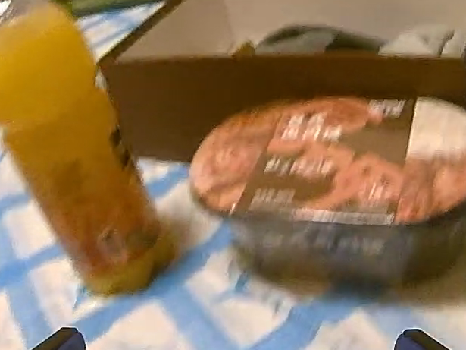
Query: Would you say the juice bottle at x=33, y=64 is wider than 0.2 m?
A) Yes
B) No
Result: B) No
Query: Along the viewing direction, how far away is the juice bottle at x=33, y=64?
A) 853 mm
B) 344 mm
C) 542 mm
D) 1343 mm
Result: B) 344 mm
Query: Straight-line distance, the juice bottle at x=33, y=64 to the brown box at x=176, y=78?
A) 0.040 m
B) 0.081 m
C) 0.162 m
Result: C) 0.162 m
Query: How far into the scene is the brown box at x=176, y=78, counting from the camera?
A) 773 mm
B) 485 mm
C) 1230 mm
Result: B) 485 mm
